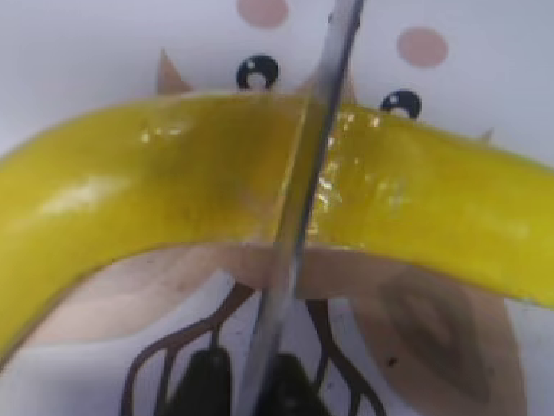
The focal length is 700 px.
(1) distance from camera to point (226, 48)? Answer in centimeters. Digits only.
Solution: 18.6
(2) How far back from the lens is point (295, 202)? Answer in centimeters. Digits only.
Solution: 15.4
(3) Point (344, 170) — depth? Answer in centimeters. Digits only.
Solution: 15.4
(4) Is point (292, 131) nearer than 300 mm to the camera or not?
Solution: Yep
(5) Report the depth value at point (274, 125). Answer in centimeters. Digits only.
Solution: 15.2
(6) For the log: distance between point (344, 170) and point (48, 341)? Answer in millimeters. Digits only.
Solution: 86
